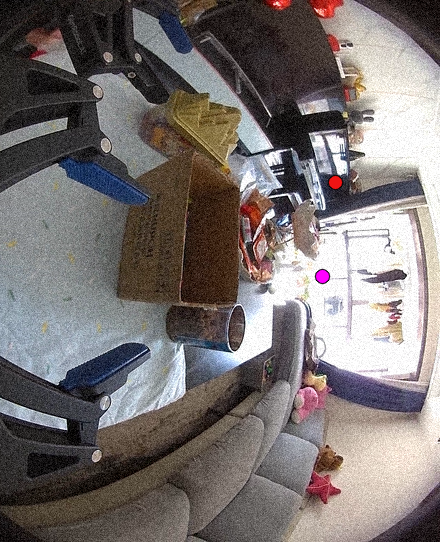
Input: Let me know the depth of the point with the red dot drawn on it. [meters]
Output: 2.074 metres
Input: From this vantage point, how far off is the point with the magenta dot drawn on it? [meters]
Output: 3.753 metres
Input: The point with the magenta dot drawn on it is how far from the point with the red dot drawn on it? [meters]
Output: 2.175 metres
